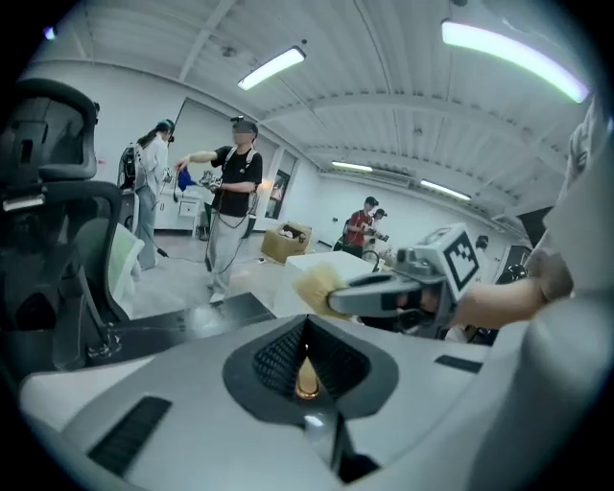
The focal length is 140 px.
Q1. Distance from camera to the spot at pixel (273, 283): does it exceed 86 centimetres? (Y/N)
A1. Y

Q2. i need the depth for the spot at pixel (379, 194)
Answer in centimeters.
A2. 400 centimetres

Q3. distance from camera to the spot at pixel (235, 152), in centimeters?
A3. 106 centimetres

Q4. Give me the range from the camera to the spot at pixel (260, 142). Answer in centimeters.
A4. 310 centimetres

